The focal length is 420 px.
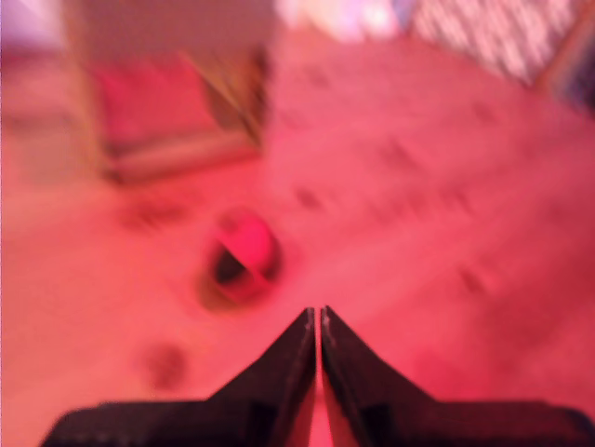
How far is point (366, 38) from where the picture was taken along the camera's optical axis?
2.415 ft

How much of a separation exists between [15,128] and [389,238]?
393 millimetres

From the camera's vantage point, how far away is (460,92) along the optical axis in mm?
606

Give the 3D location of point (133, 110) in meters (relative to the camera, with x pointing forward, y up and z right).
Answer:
(0.361, 0.100, -0.143)

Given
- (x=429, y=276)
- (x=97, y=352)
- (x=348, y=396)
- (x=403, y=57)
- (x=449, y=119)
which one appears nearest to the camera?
(x=348, y=396)

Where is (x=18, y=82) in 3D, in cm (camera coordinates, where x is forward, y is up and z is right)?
(51.0, 17.6, -34.2)

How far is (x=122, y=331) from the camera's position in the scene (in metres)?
0.270

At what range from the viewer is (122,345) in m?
0.262

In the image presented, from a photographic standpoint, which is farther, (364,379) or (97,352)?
(97,352)

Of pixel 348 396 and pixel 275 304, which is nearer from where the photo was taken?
pixel 348 396

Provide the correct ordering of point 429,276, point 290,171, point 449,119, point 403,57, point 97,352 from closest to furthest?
point 97,352 → point 429,276 → point 290,171 → point 449,119 → point 403,57

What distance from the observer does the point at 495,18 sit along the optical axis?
0.679m

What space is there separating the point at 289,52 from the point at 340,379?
0.640m

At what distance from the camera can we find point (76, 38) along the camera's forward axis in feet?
0.937

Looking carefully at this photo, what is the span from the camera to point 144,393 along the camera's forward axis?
0.786ft

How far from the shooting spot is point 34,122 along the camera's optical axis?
44.7cm

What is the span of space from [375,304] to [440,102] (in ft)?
1.223

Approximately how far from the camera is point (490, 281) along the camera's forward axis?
0.334 metres

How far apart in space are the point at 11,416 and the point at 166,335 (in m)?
0.089

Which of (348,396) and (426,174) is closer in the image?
(348,396)

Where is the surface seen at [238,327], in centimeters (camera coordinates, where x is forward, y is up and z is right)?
(28.0, -6.7, -4.1)

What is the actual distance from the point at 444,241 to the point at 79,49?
0.315 meters

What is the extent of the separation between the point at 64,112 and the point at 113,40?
21.9 centimetres
